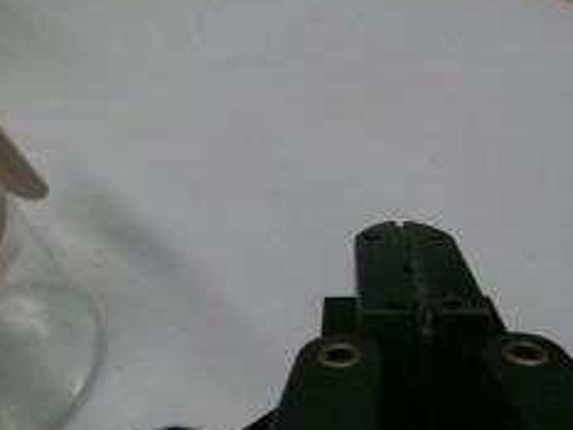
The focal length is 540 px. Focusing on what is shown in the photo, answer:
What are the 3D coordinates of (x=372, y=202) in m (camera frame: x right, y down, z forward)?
(0.041, -0.006, 0.251)

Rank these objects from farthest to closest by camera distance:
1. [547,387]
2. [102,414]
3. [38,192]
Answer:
[38,192] → [102,414] → [547,387]

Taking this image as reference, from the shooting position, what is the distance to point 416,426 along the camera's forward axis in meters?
0.074

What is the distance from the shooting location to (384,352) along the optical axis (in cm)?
7.4

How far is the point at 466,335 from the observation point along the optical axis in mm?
70

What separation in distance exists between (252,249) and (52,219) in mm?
98

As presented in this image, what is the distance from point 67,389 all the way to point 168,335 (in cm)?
4.1

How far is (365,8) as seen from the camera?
0.351 meters

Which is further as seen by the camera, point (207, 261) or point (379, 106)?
point (379, 106)

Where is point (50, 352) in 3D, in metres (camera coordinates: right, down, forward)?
(-0.092, 0.055, 0.223)

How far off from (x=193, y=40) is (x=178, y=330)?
0.652ft

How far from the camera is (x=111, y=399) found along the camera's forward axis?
8.16 inches

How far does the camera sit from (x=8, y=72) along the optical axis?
34.1 centimetres

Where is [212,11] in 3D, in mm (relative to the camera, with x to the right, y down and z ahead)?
(-47, -135, 364)

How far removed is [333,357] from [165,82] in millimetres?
280

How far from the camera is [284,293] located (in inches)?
8.90

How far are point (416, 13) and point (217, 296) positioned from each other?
230 millimetres

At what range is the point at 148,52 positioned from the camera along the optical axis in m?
0.342

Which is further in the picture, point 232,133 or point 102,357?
point 232,133

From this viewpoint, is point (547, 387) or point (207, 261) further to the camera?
point (207, 261)

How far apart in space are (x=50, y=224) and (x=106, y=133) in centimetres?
6.1

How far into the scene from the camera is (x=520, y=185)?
24.7cm

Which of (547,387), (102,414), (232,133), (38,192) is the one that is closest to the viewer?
(547,387)
